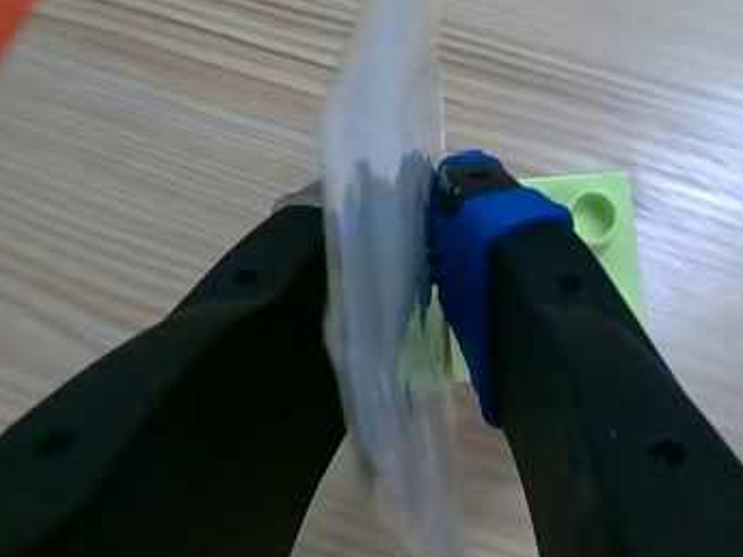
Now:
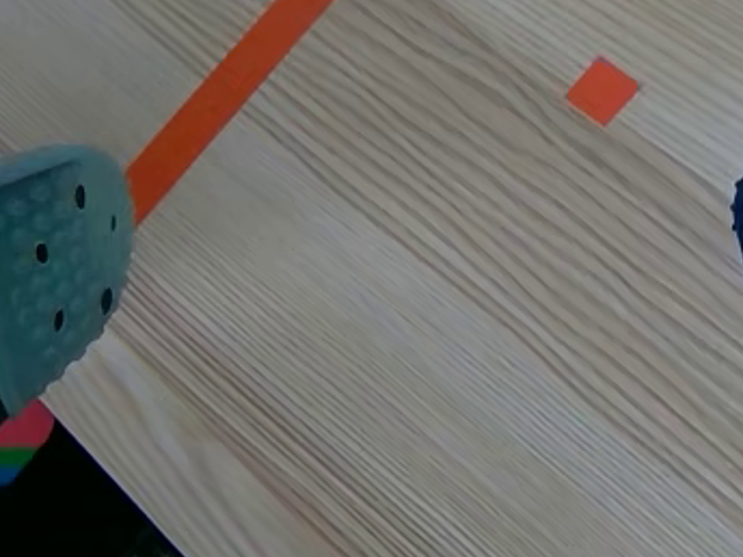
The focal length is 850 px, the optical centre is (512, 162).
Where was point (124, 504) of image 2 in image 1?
out of view
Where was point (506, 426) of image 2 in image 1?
out of view
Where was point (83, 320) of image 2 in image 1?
on the gripper
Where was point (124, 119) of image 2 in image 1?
out of view
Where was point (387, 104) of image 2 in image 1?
out of view
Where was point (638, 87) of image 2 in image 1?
out of view
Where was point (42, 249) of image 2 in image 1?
on the gripper
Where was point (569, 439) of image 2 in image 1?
out of view
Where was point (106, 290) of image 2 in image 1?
on the gripper
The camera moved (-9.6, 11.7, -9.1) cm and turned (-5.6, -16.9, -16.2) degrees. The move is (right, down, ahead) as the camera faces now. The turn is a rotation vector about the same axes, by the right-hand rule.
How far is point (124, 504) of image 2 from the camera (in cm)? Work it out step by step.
In image 1: out of view, so can't triangulate
Estimated depth ≈ 31.4 cm
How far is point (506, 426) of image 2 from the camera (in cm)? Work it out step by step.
In image 1: out of view, so can't triangulate
Estimated depth ≈ 27.7 cm
